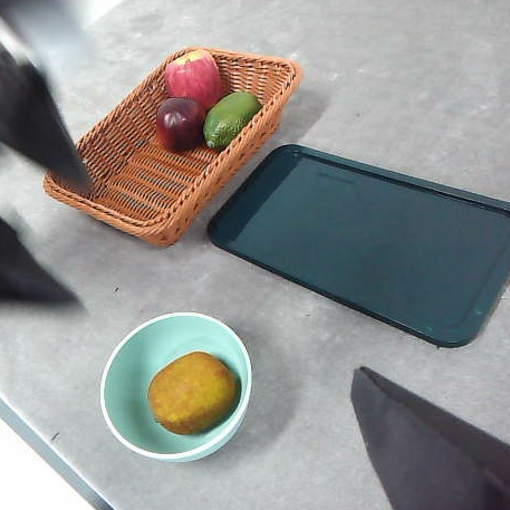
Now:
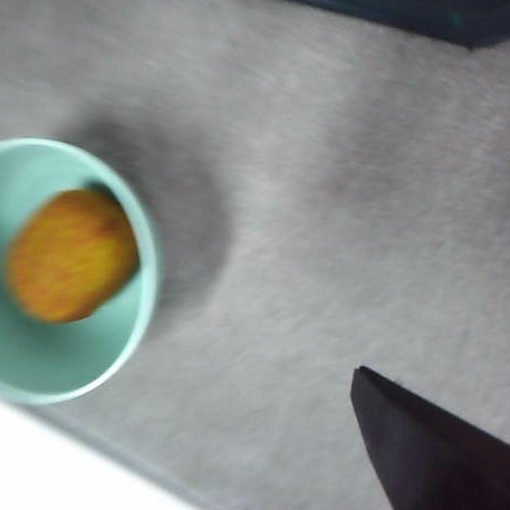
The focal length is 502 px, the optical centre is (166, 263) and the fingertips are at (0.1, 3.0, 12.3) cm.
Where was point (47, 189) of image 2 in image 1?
[186, 350]
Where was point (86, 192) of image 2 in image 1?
[211, 355]
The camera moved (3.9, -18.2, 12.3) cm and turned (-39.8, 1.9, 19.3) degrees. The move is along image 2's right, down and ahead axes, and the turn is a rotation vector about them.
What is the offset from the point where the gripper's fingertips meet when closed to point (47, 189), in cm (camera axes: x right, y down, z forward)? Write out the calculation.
Match in image 1: (186, 350)
Lens distortion: small
Without the rotation = (186, 350) rotated by (39.8, -1.9, -19.3) degrees = (136, -29)
Parallax in y = -29 - 189 = -218 px
Pixels from centre = -29 - 263 = -292 px
Depth = (focal length * move down - pixels from centre * move ahead) / parallax = (502 * (-18.2) - (-292) * 12.3) / (-218) = (-9136.4 - (-3591.6)) / (-218) = -5544.8 / (-218) = 25.4 cm
Right of the camera = (x - centre x) * depth / focal length = (47 - 166) * 25.4 / 502 = -6.0 cm
Down from the camera = (y - centre y) * depth / focal length = (189 - 263) * 25.4 / 502 = -3.7 cm
Offset = (right, down, depth) - fingertips = (-6.0, -3.7, 25.4) - (0.1, 3.0, 12.3) = (-6.1, -6.7, 13.1) cm
Between the fingers? no
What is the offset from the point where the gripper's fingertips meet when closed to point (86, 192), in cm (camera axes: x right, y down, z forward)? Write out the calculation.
Match in image 1: (211, 355)
Lens distortion: small
Without the rotation = (211, 355) rotated by (39.8, -1.9, -19.3) degrees = (164, -34)
Parallax in y = -34 - 192 = -226 px
Pixels from centre = -34 - 263 = -297 px
Depth = (focal length * move down - pixels from centre * move ahead) / parallax = (502 * (-18.2) - (-297) * 12.3) / (-226) = (-9136.4 - (-3653.1)) / (-226) = -5483.3 / (-226) = 24.3 cm
Right of the camera = (x - centre x) * depth / focal length = (86 - 166) * 24.3 / 502 = -3.9 cm
Down from the camera = (y - centre y) * depth / focal length = (192 - 263) * 24.3 / 502 = -3.4 cm
Offset = (right, down, depth) - fingertips = (-3.9, -3.4, 24.3) - (0.1, 3.0, 12.3) = (-4.0, -6.4, 12.0) cm
Between the fingers? no
